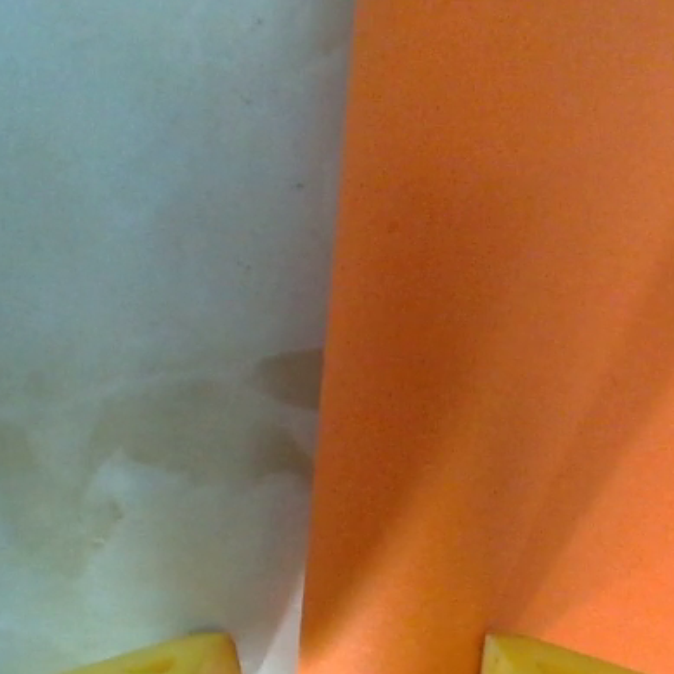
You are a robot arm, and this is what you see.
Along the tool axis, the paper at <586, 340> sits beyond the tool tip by 1.5 cm.
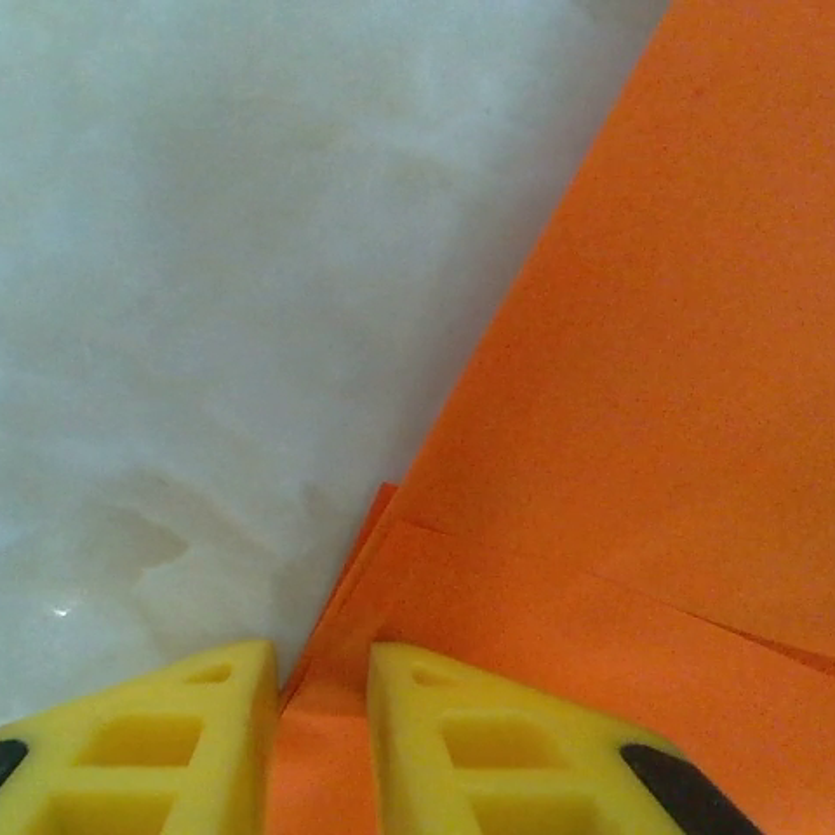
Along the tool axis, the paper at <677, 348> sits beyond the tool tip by 0.7 cm.
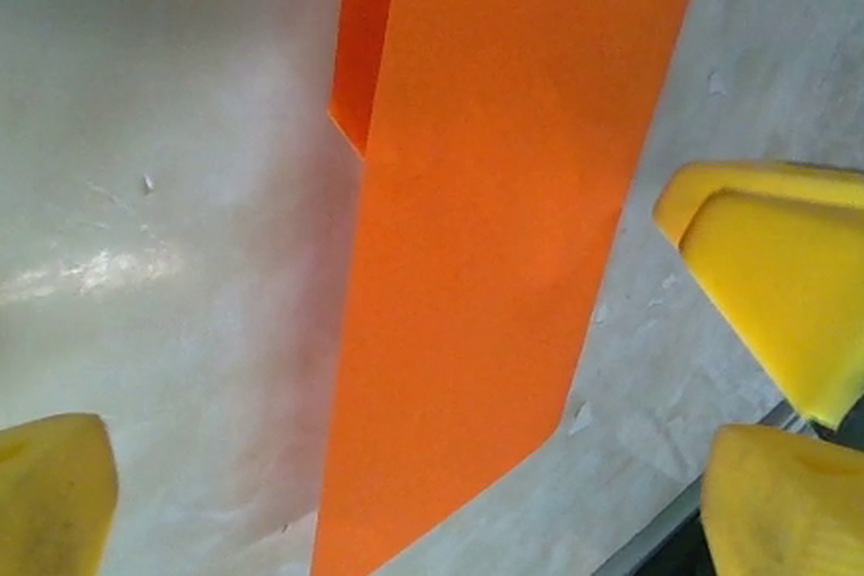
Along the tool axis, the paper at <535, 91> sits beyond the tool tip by 7.1 cm.
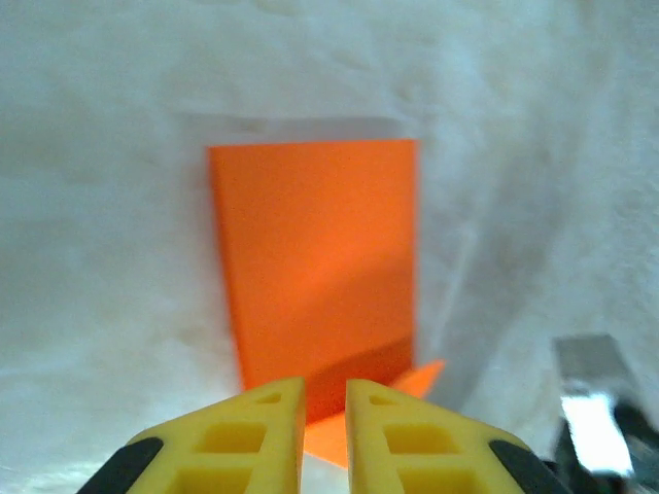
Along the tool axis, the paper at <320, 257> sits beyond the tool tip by 7.7 cm.
